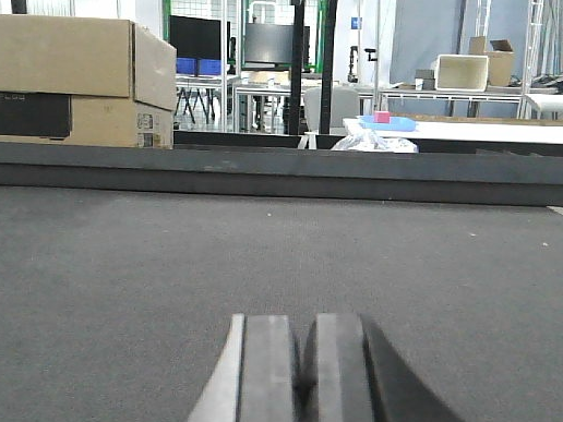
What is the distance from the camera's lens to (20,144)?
959 millimetres

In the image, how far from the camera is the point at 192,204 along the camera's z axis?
88.6 cm

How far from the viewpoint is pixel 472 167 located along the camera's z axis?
3.072ft

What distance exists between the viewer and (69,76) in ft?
3.14

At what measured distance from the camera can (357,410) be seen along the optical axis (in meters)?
0.09

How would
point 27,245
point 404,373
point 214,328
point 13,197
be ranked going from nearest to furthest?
point 404,373
point 214,328
point 27,245
point 13,197

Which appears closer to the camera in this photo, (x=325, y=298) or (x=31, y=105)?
(x=325, y=298)

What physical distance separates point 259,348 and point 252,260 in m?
0.54

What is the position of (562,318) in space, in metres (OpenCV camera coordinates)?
(0.264, 0.102, 0.506)

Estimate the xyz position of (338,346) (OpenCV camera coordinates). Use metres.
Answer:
(0.011, 0.025, 0.102)

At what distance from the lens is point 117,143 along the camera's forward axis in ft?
3.26

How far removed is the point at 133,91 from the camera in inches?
39.61

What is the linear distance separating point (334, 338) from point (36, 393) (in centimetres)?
34.6

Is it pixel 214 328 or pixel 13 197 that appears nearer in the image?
pixel 214 328

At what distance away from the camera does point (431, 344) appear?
18.09 inches

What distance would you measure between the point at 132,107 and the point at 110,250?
16.19 inches

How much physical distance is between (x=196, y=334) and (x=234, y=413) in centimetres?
38.9

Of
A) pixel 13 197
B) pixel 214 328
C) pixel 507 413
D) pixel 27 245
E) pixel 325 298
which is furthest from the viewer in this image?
pixel 13 197

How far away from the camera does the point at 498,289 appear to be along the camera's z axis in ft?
1.87

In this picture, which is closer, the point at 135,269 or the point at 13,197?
the point at 135,269

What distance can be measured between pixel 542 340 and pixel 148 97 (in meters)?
0.87

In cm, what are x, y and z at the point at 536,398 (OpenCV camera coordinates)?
(18.3, 13.5, 38.8)

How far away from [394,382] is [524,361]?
1.306ft
